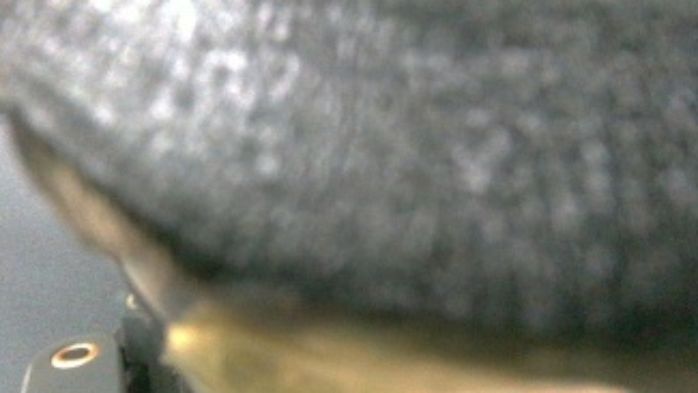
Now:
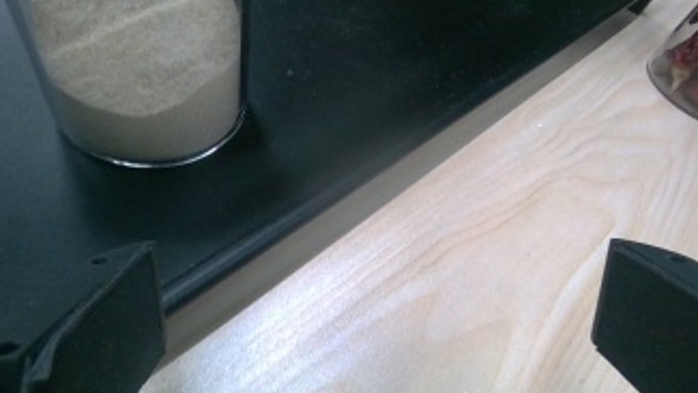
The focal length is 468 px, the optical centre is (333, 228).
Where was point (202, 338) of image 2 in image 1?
out of view
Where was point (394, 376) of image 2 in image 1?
out of view
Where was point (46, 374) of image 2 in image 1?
on the gripper
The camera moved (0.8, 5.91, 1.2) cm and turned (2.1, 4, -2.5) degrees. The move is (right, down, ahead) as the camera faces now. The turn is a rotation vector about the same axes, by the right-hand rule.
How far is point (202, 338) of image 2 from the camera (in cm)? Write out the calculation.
Match in image 1: out of view, so can't triangulate
Estimated depth ≈ 12.5 cm
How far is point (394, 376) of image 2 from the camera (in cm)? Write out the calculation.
Match in image 1: out of view, so can't triangulate
Estimated depth ≈ 12.8 cm
